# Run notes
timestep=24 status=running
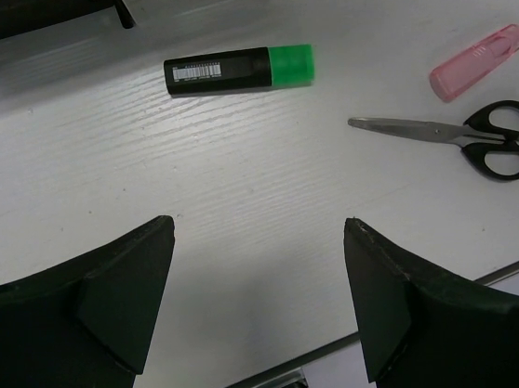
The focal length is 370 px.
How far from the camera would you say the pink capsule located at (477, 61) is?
27.8 cm

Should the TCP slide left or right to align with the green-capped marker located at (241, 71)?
Left

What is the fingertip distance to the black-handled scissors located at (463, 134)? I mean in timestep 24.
21.7 cm

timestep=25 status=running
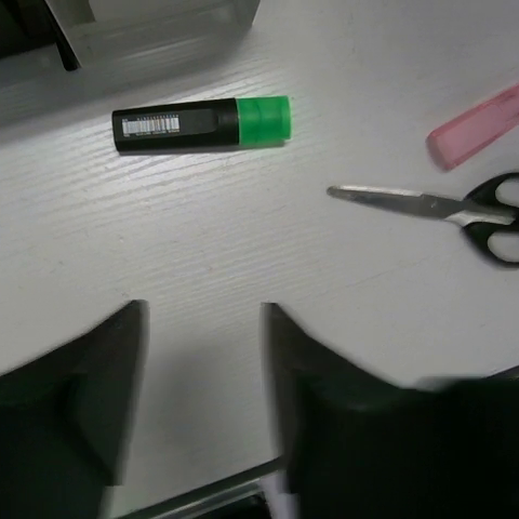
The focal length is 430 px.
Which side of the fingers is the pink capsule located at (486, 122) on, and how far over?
Right 17.6 cm

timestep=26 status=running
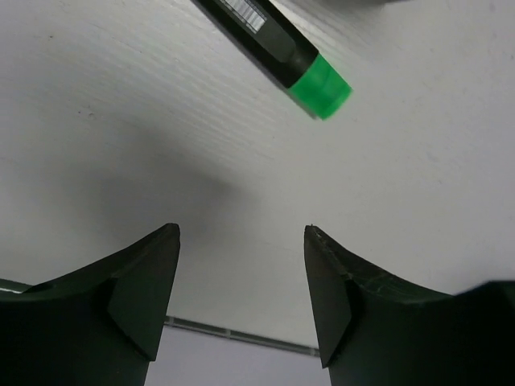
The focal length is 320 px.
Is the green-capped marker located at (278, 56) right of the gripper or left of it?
Right

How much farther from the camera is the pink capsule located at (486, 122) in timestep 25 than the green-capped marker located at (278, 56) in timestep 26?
9.6 cm

